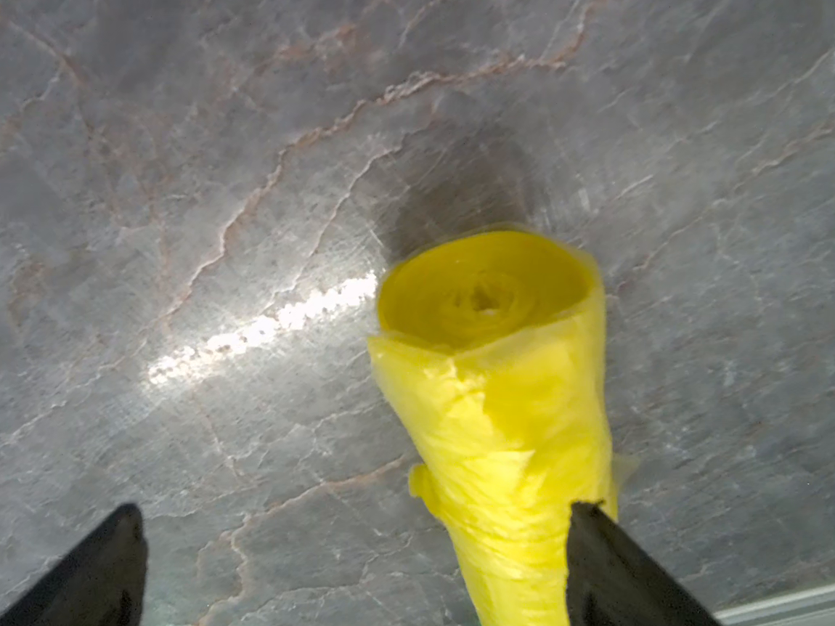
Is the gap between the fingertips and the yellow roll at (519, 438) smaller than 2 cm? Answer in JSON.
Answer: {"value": false}
